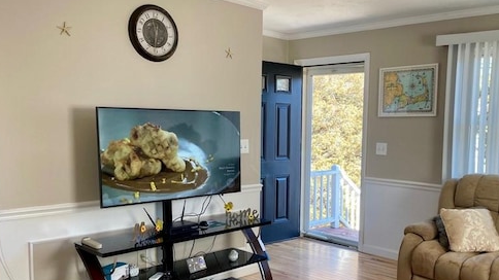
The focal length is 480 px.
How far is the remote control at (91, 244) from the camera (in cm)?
297.3
